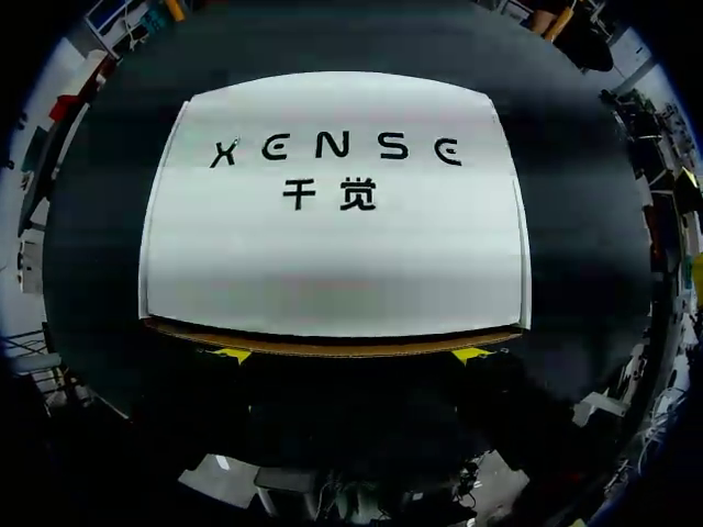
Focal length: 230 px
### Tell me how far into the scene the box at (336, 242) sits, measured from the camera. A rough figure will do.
8 centimetres

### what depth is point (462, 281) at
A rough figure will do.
8 centimetres

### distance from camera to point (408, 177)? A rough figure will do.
9 centimetres

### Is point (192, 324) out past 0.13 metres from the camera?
nope

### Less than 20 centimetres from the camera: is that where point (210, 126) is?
yep

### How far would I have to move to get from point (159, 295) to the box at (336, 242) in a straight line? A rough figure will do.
9 centimetres

